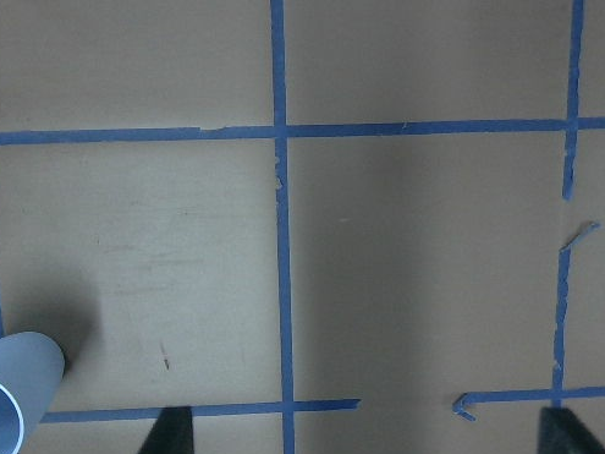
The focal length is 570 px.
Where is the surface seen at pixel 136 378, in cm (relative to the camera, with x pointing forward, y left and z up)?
(49.5, 14.3, -13.1)

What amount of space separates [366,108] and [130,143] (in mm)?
192

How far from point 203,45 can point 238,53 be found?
2.8 cm

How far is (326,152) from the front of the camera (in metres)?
0.463

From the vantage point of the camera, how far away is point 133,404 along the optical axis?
499 mm

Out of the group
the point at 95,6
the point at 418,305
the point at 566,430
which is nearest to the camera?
the point at 566,430

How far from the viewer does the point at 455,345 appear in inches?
19.49

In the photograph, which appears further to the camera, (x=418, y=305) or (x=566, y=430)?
(x=418, y=305)

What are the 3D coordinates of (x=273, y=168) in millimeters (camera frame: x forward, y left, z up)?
(464, 24, 48)

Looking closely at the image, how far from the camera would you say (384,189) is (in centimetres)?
46.9

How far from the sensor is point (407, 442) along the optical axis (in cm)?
51.1

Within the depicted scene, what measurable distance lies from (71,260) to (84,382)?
10.8 cm

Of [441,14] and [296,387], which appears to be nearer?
[441,14]

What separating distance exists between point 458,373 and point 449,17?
0.302m

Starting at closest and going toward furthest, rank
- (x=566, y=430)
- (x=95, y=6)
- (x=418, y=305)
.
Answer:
1. (x=566, y=430)
2. (x=95, y=6)
3. (x=418, y=305)

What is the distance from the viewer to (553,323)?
49.3 cm

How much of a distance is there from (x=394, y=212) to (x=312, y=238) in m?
0.072

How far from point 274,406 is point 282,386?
0.021 meters

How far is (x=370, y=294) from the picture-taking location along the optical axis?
1.592 feet

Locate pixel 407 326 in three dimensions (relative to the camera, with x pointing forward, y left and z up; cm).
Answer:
(49.1, -9.1, -8.6)

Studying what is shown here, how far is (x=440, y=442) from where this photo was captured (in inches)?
20.14

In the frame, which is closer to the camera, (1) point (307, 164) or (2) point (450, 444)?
(1) point (307, 164)

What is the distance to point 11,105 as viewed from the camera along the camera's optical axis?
17.76 inches
